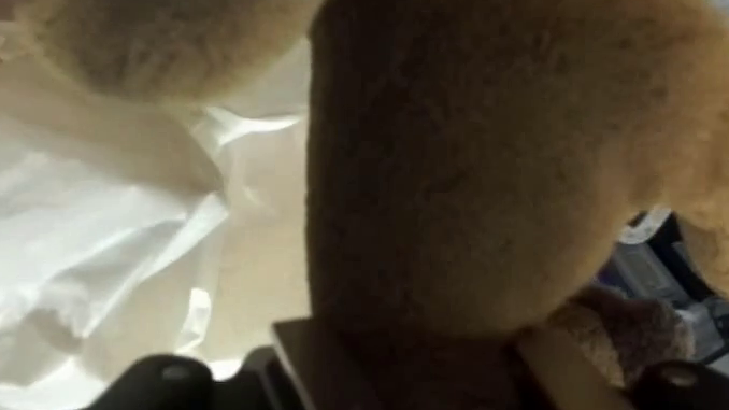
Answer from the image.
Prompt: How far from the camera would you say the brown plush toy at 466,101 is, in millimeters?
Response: about 120 mm

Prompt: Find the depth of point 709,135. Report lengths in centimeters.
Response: about 12.7 cm

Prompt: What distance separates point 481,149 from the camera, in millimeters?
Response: about 121 mm

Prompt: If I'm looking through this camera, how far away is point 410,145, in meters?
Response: about 0.122 m

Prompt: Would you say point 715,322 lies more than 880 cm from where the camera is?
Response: no

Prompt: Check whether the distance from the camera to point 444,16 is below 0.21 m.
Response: yes

